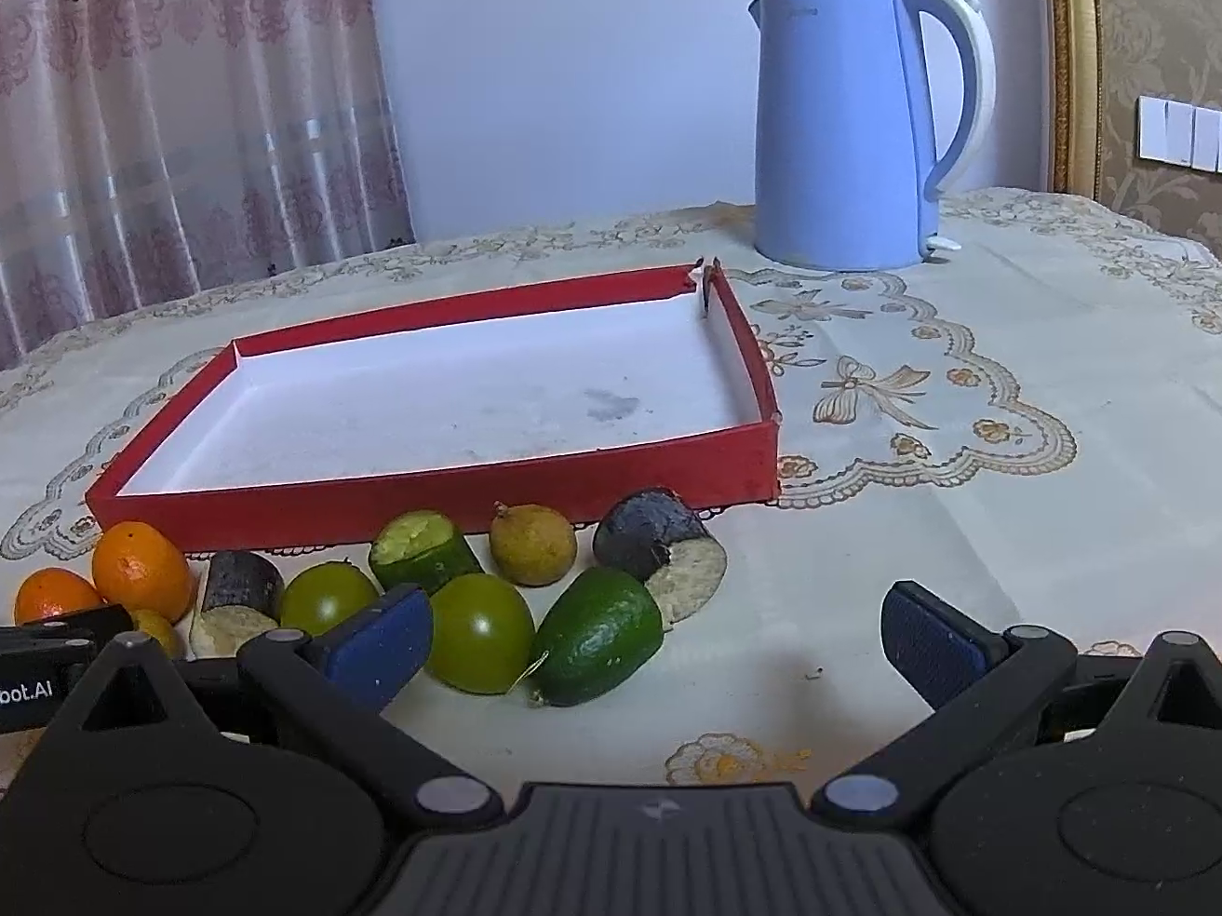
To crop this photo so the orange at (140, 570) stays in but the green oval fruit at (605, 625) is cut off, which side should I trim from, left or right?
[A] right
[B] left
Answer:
A
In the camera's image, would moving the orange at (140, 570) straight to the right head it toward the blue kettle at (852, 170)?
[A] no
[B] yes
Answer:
B
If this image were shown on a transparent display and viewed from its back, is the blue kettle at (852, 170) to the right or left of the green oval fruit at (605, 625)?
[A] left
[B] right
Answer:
A
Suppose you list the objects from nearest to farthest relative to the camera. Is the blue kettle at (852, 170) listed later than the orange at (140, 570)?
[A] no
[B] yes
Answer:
B
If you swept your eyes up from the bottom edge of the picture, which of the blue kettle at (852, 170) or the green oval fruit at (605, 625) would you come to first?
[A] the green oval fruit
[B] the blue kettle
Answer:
A
